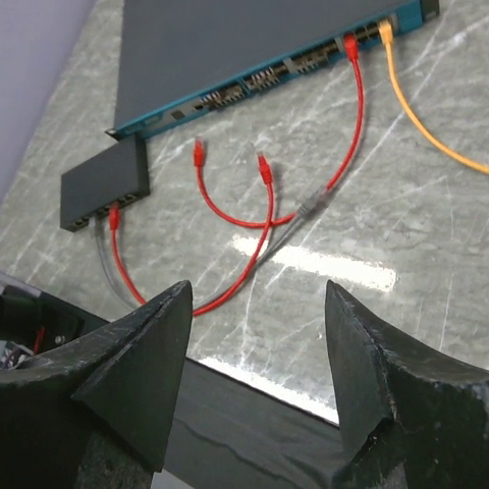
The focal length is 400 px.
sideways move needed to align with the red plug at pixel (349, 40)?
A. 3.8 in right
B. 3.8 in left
A
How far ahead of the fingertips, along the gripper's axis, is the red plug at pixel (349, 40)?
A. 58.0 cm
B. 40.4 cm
B
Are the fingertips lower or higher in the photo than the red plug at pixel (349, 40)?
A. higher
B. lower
B
